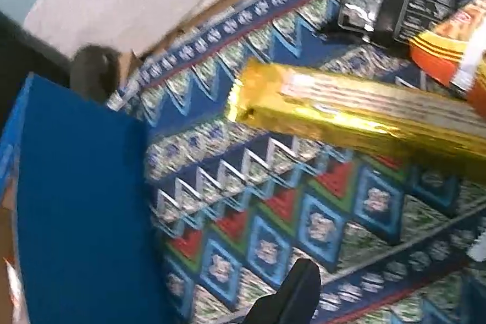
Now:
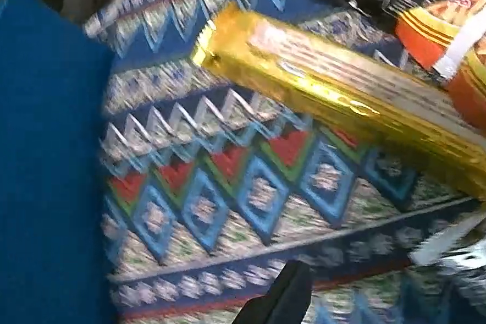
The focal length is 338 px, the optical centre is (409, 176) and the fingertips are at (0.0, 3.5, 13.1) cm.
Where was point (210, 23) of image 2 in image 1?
[236, 80]
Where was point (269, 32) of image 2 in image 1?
[297, 79]
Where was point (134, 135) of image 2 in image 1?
[185, 196]
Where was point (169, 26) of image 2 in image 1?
[194, 89]
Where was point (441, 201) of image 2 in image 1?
[484, 201]
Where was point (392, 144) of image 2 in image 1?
[430, 159]
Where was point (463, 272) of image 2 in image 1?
out of view
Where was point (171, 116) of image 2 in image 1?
[218, 173]
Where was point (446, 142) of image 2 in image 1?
[478, 146]
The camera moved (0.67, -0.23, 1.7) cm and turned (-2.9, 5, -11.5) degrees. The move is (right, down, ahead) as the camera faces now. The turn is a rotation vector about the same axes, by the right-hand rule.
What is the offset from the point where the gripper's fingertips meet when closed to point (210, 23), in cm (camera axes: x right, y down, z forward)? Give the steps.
Same point in image 1: (236, 80)
Lens distortion: too large to triangulate
Depth ≈ 16.0 cm
Right of the camera ≈ -11.8 cm
Down from the camera ≈ -9.1 cm
From the fingertips = (right, down, depth) − fingertips = (-11.8, -9.1, 16.0) − (0.0, 3.5, 13.1) = (-11.8, -12.6, 2.9) cm
Between the fingers? no
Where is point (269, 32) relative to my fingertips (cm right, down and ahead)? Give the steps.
Same point in image 1: (297, 79)
Lens distortion: too large to triangulate
Depth ≈ 15.3 cm
Right of the camera ≈ -7.3 cm
Down from the camera ≈ -7.5 cm
From the fingertips = (right, down, depth) − fingertips = (-7.3, -7.5, 15.3) − (0.0, 3.5, 13.1) = (-7.3, -11.0, 2.2) cm
Between the fingers? no
